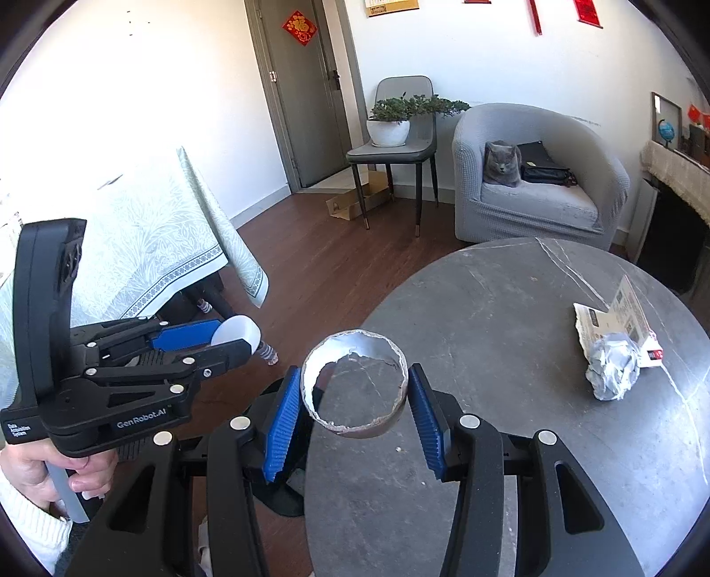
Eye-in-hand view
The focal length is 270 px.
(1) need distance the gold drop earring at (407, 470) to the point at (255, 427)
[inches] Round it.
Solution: No gold drop earring visible.
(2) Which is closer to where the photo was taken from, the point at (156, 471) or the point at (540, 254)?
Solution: point at (156, 471)
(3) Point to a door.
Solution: (305, 88)
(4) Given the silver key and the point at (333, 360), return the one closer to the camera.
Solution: No silver key in view.
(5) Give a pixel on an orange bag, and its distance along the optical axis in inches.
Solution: Not in view.
